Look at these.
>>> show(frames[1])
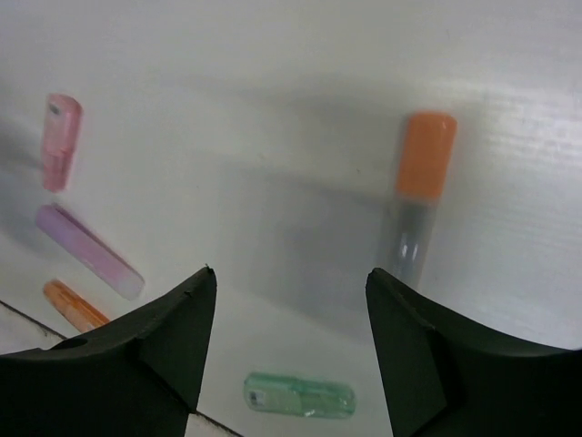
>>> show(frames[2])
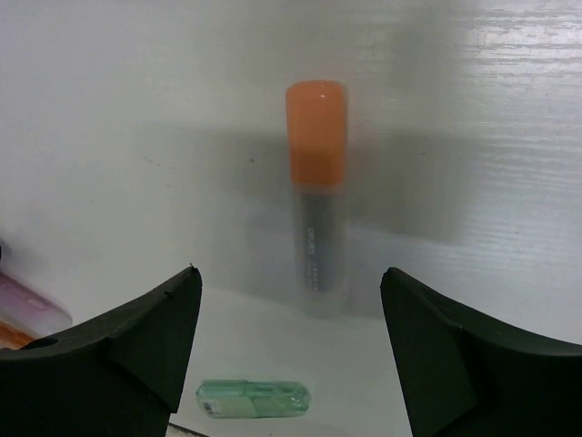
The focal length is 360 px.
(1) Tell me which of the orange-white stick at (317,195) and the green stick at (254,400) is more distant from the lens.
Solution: The green stick.
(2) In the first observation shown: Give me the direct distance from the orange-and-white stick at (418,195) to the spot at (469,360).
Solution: Around 13.5 centimetres.
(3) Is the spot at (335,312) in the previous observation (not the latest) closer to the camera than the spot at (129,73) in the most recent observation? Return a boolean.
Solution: False
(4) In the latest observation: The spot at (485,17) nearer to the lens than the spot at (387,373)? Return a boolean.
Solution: True
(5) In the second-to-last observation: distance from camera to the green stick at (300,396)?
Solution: Around 25.1 centimetres.
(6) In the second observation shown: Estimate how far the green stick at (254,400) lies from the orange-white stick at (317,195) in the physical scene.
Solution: Around 15.4 centimetres.
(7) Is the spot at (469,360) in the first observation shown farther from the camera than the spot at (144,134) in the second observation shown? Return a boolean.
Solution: False
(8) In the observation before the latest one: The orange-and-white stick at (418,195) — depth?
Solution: Around 18.7 centimetres.
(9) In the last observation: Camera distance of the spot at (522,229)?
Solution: Around 15.0 centimetres.
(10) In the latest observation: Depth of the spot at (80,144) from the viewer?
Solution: Around 20.6 centimetres.
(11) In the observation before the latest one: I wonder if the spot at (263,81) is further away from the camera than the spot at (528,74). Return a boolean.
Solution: True
